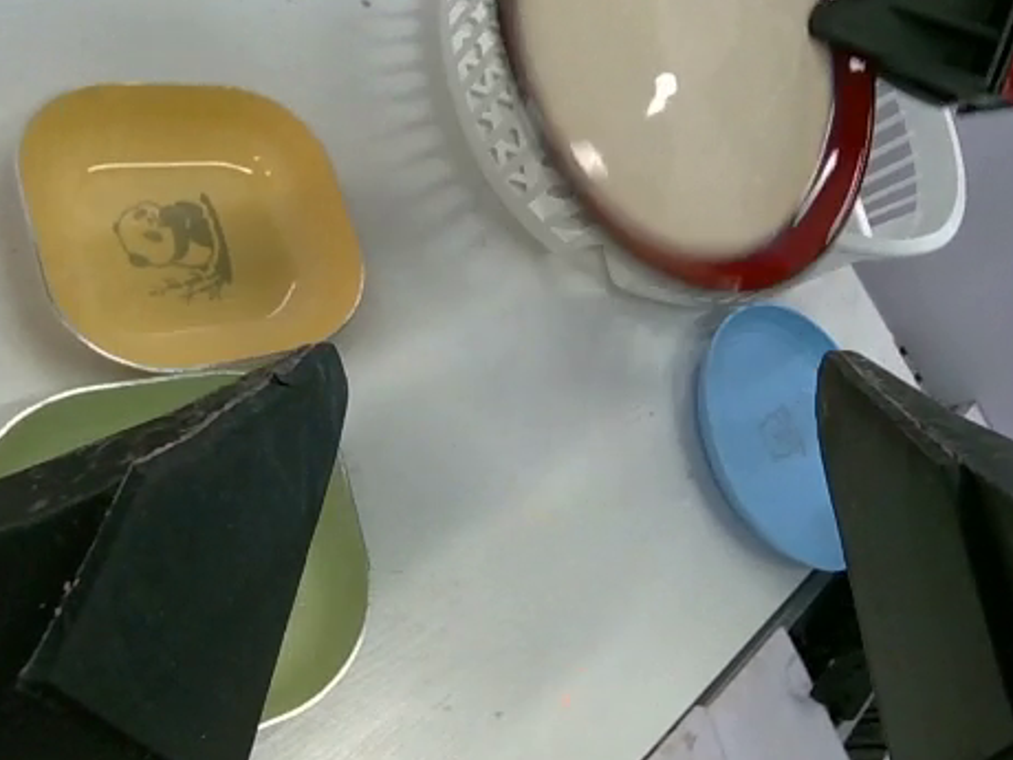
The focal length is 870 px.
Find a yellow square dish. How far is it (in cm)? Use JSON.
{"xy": [194, 239], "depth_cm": 42.4}
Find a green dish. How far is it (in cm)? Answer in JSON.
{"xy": [67, 421], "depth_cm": 33.9}
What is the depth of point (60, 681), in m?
0.07
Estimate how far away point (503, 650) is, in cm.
44.1
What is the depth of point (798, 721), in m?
0.55
